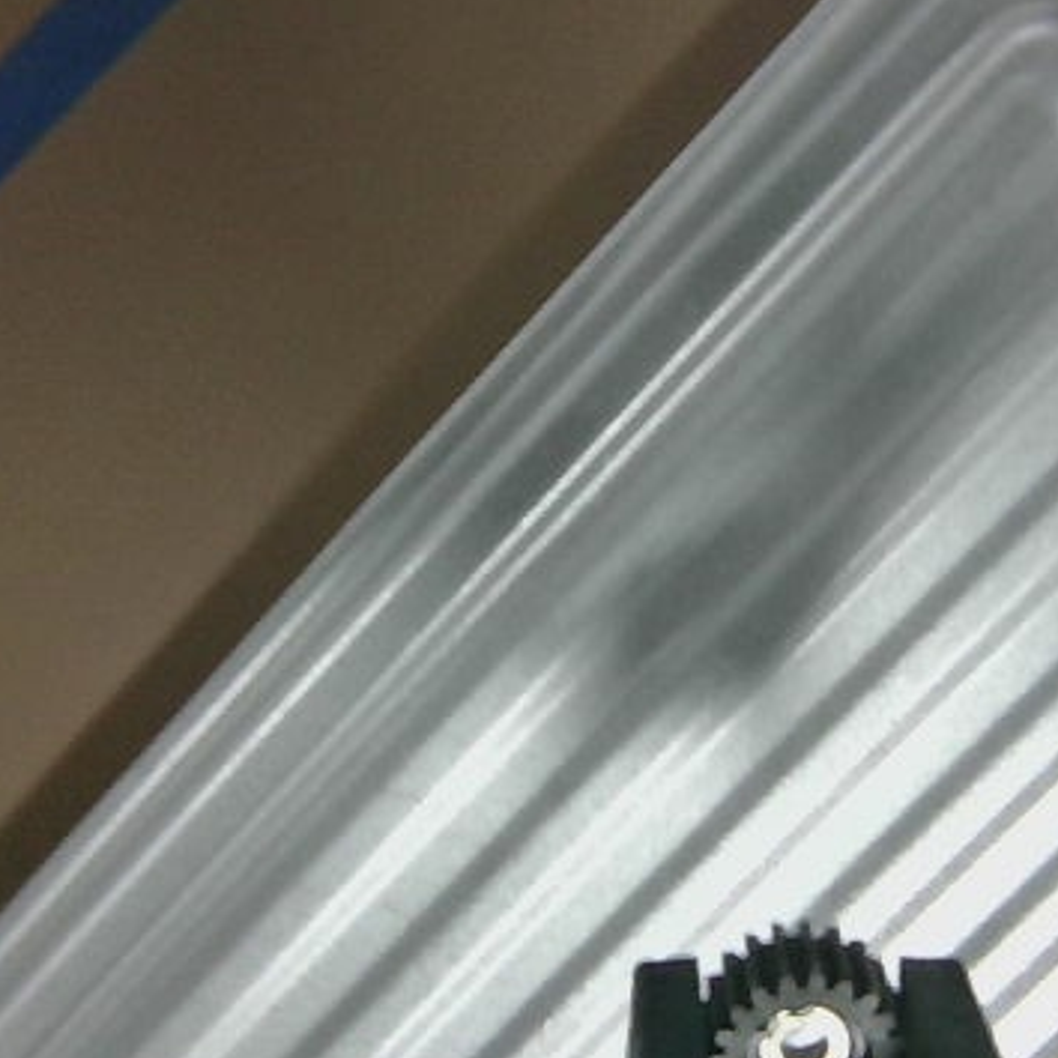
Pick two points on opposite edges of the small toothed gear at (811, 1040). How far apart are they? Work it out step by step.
Real span ~ 1.8 cm
Edges: (712, 1040), (892, 1040)
Span in pixels = 892 - 712 = 180 px
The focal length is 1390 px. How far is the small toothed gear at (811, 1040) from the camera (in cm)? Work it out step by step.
Depth = focal length * real span / span in pixels = 1390 * 1.8 / 180 = 13.9 cm
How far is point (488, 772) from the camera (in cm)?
19.1
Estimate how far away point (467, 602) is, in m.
0.186
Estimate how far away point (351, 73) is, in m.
0.176
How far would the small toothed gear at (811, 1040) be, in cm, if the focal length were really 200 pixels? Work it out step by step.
Depth = focal length * real span / span in pixels = 200 * 1.8 / 180 = 2.0 cm
